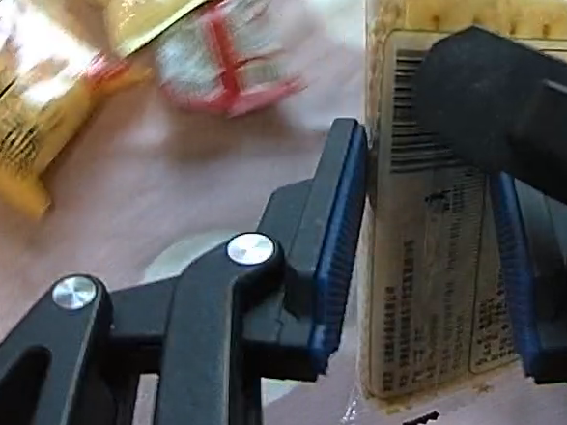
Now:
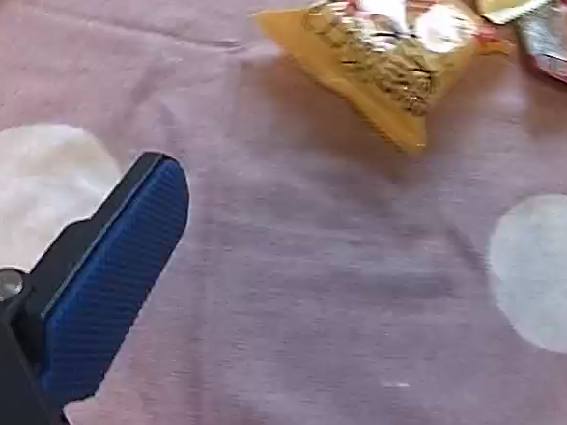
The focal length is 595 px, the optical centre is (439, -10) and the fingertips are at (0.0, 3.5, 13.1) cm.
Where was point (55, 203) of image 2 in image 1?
out of view
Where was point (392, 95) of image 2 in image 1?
[0, 160]
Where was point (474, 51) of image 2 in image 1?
[89, 94]
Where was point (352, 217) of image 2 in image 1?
out of view
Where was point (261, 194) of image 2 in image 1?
out of view
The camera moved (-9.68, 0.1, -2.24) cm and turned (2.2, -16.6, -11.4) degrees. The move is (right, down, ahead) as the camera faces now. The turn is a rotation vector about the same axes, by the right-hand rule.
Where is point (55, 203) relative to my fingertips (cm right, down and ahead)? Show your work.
Same point in image 1: out of view, so can't triangulate
Depth ≈ 16.4 cm
Right of the camera ≈ -13.3 cm
Down from the camera ≈ 7.3 cm
Offset = (right, down, depth) - fingertips = (-13.3, 7.3, 16.4) - (0.0, 3.5, 13.1) = (-13.3, 3.8, 3.3) cm
Would the fingertips close on that exact spot? no
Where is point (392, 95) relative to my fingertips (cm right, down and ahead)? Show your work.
Same point in image 1: (0, 160)
Lens distortion: too large to triangulate
Depth ≈ 22.6 cm
Right of the camera = (x - centre x) × depth / focal length = (392 - 439) × 22.6 / 595 = -1.8 cm
Down from the camera = (y - centre y) × depth / focal length = (95 - (-10)) × 22.6 / 595 = 4.0 cm
Offset = (right, down, depth) - fingertips = (-1.8, 4.0, 22.6) - (0.0, 3.5, 13.1) = (-1.8, 0.5, 9.5) cm
Would the fingertips close on that exact spot? no
